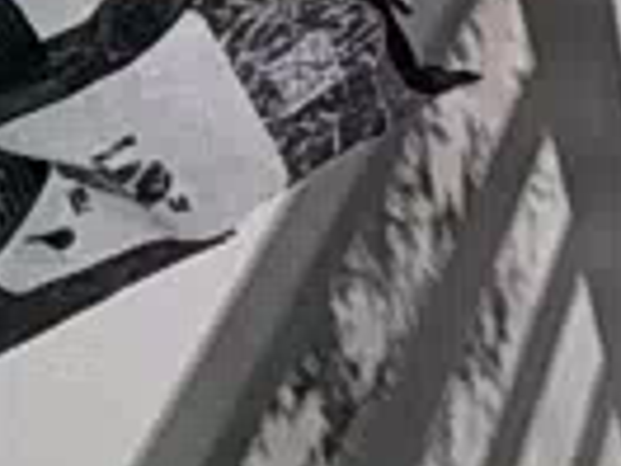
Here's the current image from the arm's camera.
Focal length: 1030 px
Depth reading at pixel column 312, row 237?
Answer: Approximately 2.09 meters.
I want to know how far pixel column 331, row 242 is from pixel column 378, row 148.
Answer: ~0.27 meters
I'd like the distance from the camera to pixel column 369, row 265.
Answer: It's roughly 2.32 meters from the lens.
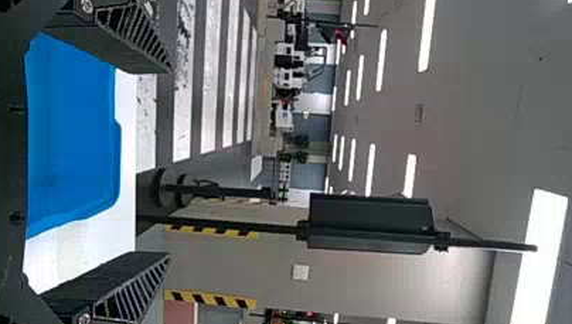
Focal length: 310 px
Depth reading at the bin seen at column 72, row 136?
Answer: Approximately 0.42 meters.
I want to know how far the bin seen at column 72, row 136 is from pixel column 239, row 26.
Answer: ~4.81 meters
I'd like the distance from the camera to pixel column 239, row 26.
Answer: It's roughly 4.74 meters from the lens.
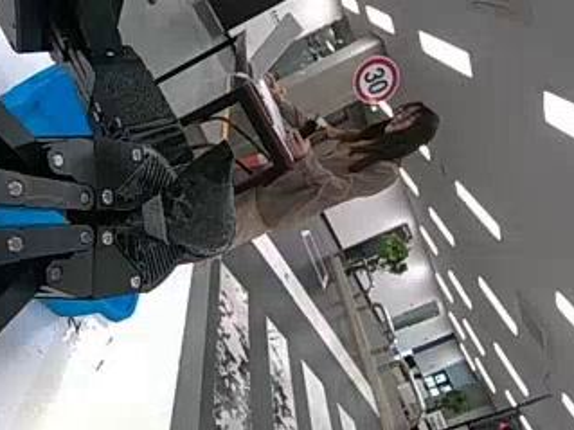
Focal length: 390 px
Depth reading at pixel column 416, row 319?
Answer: Approximately 9.75 meters.
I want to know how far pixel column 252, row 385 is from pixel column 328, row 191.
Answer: ~1.66 meters
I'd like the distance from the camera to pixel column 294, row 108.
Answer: It's roughly 1.82 meters from the lens.
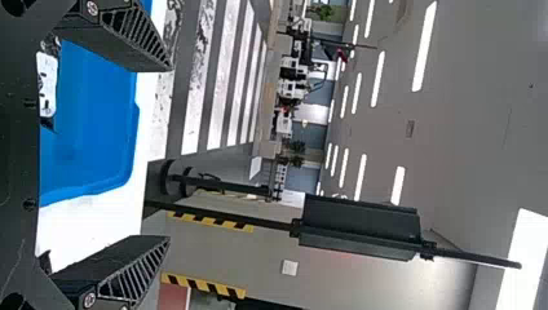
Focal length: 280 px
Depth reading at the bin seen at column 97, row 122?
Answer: Approximately 0.40 meters.
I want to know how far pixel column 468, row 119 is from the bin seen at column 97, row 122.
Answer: ~3.26 meters
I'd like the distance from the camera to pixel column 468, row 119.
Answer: It's roughly 2.78 meters from the lens.
